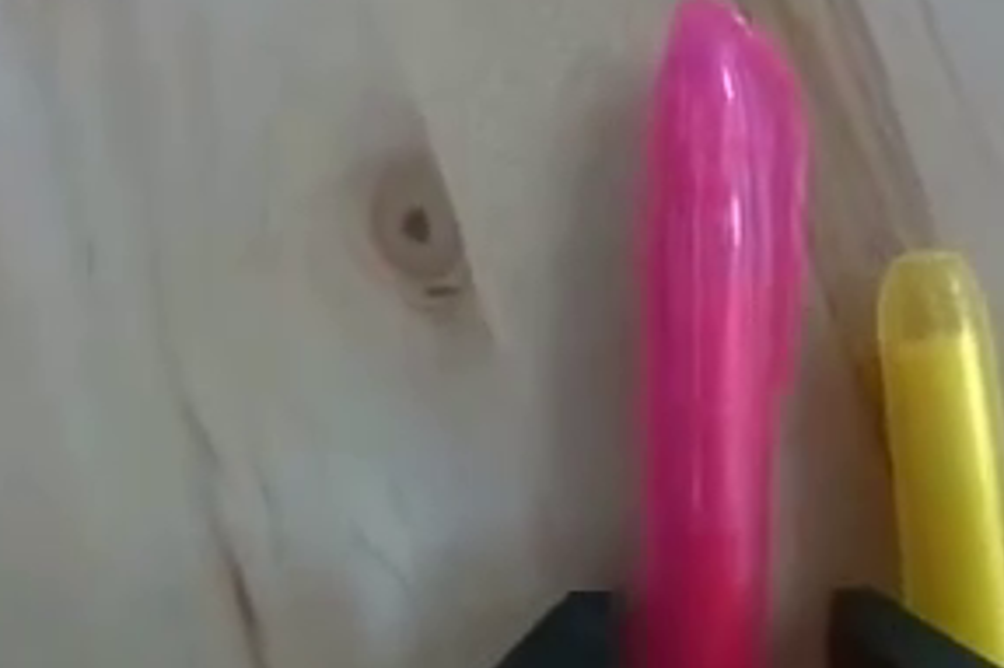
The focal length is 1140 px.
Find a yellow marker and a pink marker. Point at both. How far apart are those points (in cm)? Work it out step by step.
Yellow marker: pixel (963, 533), depth: about 9.6 cm
Pink marker: pixel (722, 222), depth: about 9.7 cm
Difference across the image: about 3.3 cm
Depth difference = 9.7 - 9.6 = 0.1 cm
Distance = sqrt(difference across the image^2 + depth difference^2) = sqrt(3.3^2 + 0.1^2) = 3.3 cm
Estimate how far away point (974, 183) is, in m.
0.103
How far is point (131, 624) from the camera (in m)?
0.104
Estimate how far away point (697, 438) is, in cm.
9.6
